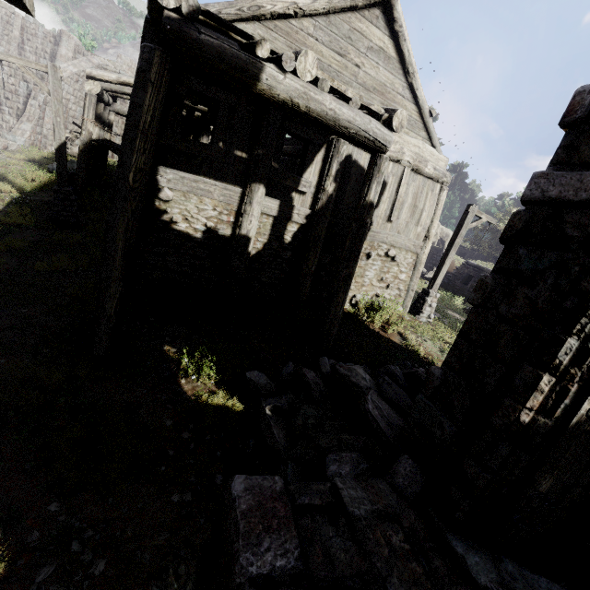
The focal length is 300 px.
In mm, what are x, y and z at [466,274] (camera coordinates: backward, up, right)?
(-22125, 1556, 12895)

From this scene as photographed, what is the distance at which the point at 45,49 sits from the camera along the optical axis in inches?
1035

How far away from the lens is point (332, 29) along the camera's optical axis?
6.95m

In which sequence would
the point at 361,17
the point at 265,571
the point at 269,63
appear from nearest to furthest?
the point at 265,571, the point at 269,63, the point at 361,17

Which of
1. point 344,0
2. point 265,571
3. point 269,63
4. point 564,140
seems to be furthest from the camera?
point 344,0

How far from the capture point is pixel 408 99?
8.52 metres

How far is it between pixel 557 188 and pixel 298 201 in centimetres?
594

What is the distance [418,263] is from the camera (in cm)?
1102

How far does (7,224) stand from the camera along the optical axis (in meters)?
9.16

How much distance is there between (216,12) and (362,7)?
3.49m

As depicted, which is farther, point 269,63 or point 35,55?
point 35,55

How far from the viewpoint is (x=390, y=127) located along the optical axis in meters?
6.22

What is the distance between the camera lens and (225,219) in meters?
7.40

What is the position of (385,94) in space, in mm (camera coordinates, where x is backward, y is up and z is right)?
(-8195, 5570, 2523)

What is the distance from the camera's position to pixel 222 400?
4828 millimetres

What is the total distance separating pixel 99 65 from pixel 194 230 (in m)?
26.6

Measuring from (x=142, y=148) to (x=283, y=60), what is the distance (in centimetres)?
267

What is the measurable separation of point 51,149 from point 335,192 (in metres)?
23.3

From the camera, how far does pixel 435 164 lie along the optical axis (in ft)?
32.2

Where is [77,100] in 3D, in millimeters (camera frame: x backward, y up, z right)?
(-22312, 14747, -16421)

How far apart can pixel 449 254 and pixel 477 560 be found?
1056 cm

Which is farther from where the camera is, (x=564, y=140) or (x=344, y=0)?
(x=344, y=0)

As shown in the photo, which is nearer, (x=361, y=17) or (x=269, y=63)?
(x=269, y=63)
